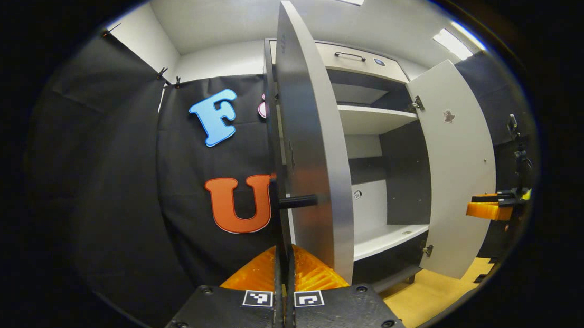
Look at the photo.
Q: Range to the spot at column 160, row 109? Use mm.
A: 629 millimetres.
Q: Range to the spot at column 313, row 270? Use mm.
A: 92 millimetres.
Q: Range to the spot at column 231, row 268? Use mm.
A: 563 millimetres.
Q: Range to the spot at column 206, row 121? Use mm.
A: 678 millimetres.
